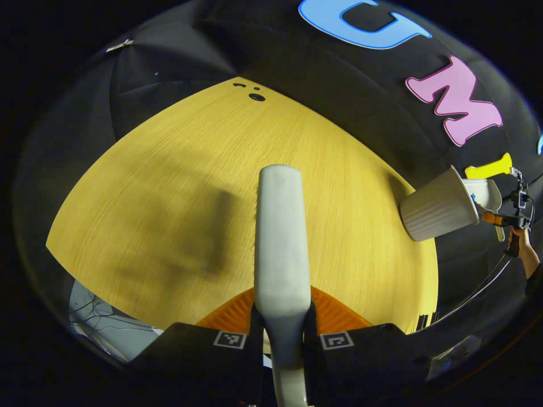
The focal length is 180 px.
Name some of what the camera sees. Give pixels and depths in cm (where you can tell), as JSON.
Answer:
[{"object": "garbage bin", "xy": [437, 206]}, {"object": "dustpan", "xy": [485, 195]}, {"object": "pale broom handle", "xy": [280, 237], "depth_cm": 12.2}, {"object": "wooden desktop", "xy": [174, 186], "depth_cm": 24.1}, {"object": "pale floor", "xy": [100, 322]}]

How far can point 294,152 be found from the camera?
39.1cm

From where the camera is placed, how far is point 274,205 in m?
0.136

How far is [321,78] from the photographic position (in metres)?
0.422

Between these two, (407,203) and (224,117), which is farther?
(407,203)

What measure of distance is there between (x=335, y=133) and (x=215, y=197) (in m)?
0.480

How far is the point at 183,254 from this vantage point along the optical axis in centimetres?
20.3

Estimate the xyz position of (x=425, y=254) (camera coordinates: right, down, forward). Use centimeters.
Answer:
(55.8, 20.8, 45.7)

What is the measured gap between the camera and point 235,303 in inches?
4.25

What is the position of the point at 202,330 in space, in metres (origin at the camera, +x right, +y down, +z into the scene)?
(-0.036, 0.073, 0.065)

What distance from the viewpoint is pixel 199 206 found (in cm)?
24.5

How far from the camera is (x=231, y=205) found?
267 millimetres

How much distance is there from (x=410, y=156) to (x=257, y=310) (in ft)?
2.520

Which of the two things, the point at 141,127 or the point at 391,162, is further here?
the point at 391,162

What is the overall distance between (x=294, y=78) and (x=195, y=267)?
0.636 m

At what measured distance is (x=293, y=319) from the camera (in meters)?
0.092

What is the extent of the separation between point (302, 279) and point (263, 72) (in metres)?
0.674

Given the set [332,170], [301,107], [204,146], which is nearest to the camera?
[204,146]
